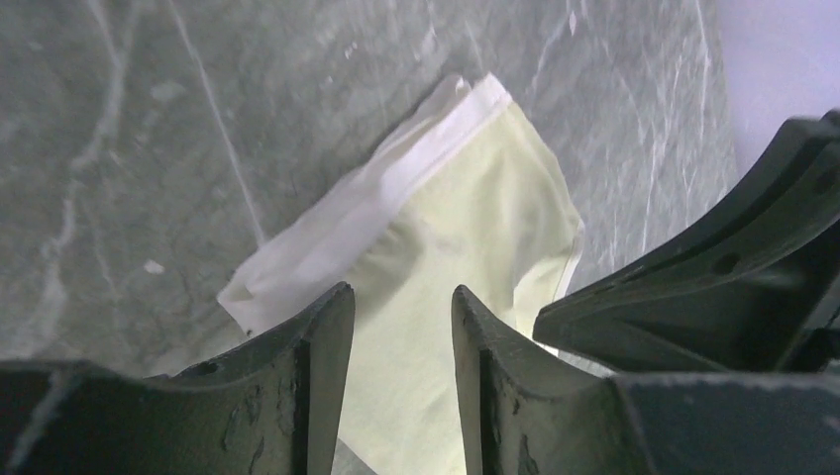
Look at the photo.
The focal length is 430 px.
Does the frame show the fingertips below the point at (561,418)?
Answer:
no
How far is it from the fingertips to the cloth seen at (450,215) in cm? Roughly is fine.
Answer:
5
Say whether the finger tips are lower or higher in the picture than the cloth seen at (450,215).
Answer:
lower
